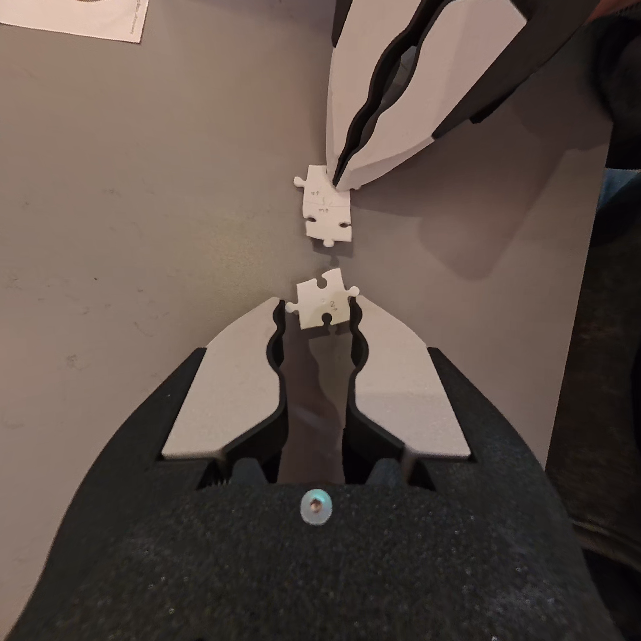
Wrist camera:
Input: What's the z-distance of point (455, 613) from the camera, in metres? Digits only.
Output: 0.038
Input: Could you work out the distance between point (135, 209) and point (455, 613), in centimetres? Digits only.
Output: 20.7
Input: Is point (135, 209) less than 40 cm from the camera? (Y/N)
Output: Y
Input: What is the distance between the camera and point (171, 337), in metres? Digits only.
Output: 0.154
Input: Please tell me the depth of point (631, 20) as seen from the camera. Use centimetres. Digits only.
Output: 15.8
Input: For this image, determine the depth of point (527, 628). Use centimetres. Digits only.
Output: 3.7
